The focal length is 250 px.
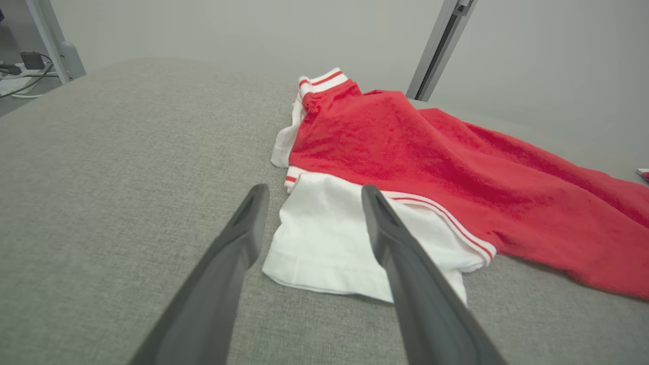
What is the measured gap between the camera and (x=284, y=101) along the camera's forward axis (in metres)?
0.321

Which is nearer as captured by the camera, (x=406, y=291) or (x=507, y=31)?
(x=406, y=291)

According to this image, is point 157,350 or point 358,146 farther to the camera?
point 358,146

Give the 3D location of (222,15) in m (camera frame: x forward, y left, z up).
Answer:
(0.611, 0.252, 0.397)

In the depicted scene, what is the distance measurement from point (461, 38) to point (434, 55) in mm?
71

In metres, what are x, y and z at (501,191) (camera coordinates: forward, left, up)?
(0.208, -0.151, -0.015)

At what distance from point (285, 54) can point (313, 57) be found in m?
0.075

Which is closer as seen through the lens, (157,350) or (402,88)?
(157,350)

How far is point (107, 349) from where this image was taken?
115 mm

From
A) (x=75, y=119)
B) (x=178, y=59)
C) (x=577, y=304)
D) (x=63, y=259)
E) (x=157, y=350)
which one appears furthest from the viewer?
(x=178, y=59)

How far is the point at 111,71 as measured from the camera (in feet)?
1.110

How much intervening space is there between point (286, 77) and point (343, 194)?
0.289 meters

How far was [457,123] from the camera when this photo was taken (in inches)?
10.96

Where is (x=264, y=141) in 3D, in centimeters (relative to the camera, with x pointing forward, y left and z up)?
(24.4, 5.8, 3.2)

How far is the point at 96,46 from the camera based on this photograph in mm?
690

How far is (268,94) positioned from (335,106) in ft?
0.500

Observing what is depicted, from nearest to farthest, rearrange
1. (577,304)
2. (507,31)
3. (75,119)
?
(577,304) → (75,119) → (507,31)

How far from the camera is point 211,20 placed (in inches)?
24.39

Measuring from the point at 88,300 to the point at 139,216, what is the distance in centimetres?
5.4

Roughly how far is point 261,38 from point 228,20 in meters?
0.088

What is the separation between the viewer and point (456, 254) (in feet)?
0.543

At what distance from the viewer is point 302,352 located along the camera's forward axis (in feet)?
0.420

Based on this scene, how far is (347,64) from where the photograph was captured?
65.9cm
